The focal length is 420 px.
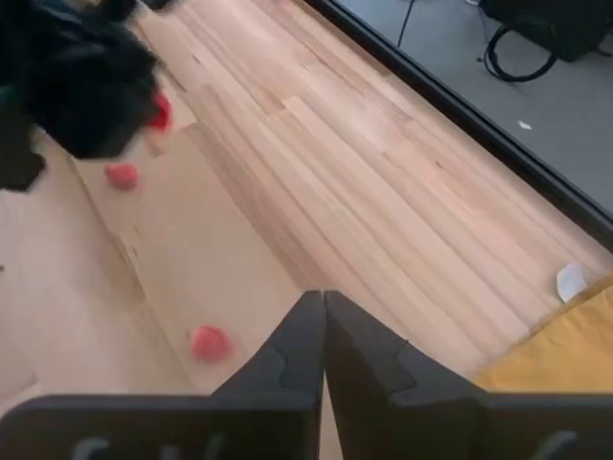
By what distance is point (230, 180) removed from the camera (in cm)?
41.0

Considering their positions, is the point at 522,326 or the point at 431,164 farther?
the point at 431,164

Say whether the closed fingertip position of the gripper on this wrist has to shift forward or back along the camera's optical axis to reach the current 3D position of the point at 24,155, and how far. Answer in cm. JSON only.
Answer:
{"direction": "forward", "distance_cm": 5.8}

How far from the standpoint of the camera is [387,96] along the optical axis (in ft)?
1.663

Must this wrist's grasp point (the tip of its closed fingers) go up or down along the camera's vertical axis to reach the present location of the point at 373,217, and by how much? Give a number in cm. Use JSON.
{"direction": "up", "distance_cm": 3.1}

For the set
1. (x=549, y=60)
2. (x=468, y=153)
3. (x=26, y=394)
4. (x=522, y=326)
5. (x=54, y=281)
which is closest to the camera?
(x=26, y=394)

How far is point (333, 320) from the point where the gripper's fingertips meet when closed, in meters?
0.022

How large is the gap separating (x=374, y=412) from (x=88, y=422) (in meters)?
0.044

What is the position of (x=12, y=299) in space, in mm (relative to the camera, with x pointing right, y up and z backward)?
(-236, -56, -319)

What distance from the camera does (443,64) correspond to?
6.580ft

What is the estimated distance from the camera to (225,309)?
33.7 cm

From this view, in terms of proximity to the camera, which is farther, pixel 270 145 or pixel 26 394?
pixel 270 145

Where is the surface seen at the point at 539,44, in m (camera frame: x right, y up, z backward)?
(1.144, 0.914, -2.083)

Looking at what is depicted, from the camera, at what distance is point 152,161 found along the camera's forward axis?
412mm

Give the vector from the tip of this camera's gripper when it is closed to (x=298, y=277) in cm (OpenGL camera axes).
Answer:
(-1.3, -2.2, -25.1)

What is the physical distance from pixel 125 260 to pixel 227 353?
0.123m

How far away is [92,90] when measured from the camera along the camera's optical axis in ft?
0.680

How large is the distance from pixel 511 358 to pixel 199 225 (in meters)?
0.282

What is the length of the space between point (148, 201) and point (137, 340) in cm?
13.5

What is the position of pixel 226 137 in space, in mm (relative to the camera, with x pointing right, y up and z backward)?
(-86, 99, -442)

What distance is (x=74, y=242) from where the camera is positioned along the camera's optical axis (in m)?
0.353

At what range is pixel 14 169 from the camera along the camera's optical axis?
0.169 meters

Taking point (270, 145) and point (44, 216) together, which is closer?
point (44, 216)

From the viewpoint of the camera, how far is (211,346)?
302 millimetres

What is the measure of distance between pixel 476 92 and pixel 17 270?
6.523 ft

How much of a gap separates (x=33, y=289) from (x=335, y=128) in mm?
333

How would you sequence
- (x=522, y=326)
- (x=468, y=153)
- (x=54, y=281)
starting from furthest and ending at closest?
(x=468, y=153) > (x=522, y=326) > (x=54, y=281)
